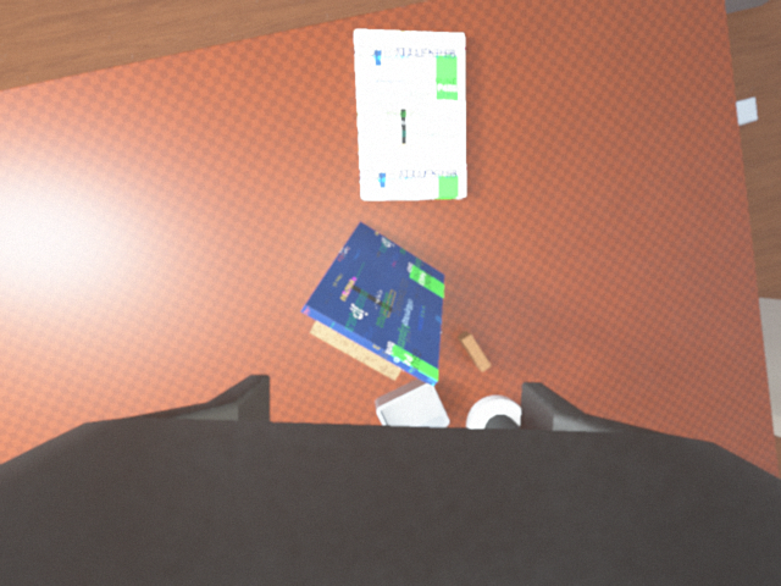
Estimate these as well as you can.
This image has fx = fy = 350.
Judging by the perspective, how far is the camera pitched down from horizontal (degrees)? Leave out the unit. 81
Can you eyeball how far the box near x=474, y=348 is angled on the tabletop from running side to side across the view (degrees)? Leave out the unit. 56
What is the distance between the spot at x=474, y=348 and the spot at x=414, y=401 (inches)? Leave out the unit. 4.7
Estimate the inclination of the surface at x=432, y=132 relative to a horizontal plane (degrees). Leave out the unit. 0
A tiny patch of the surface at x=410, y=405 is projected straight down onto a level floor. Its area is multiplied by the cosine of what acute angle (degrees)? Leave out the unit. 0
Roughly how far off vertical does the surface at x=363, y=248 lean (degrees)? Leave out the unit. 31
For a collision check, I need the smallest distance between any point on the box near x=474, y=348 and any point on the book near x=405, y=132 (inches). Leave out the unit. 7.6
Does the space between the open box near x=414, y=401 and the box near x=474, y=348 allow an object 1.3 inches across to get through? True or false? true
